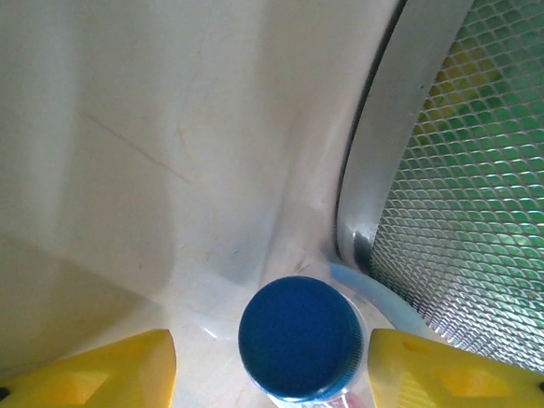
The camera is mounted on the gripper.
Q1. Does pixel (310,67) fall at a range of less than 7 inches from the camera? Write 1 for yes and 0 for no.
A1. 1

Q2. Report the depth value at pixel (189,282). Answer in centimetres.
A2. 9.2 centimetres

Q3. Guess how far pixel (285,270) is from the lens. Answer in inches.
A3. 5.3 inches

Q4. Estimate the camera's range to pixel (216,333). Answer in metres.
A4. 0.117 metres

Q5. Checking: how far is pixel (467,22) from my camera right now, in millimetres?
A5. 93 millimetres

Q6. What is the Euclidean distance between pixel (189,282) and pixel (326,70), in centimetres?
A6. 6.3 centimetres

